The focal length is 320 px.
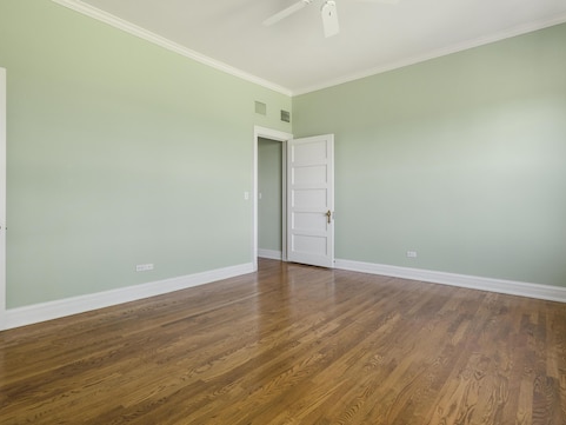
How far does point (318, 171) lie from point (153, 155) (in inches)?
113

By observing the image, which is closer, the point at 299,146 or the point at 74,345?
the point at 74,345

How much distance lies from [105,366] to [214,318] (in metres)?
1.15

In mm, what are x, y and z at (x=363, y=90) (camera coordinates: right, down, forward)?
(1249, -1954, 5293)

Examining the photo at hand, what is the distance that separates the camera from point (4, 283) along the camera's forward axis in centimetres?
256

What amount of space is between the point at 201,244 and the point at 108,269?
133 cm

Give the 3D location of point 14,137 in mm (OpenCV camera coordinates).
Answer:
(-2442, -685, 2698)

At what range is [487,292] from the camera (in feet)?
14.2

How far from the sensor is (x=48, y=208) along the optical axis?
2.91 meters

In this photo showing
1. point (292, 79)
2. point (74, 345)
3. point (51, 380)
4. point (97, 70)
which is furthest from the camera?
point (292, 79)

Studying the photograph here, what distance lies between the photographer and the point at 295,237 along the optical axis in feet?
19.6

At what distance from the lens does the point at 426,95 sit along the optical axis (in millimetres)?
4785

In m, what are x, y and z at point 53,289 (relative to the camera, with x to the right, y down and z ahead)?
(-2.26, 0.75, 2.95)

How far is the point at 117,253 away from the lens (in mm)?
3471

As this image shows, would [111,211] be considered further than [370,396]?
Yes

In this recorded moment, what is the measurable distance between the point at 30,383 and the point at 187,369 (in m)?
0.98

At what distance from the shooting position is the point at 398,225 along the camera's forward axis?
5045 millimetres

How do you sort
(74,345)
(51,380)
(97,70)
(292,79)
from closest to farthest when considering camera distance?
(51,380) → (74,345) → (97,70) → (292,79)

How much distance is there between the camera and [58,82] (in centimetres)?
297

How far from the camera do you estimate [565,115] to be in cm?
395

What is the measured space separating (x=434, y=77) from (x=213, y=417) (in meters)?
4.91

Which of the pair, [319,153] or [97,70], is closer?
[97,70]

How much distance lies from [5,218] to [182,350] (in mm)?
1939
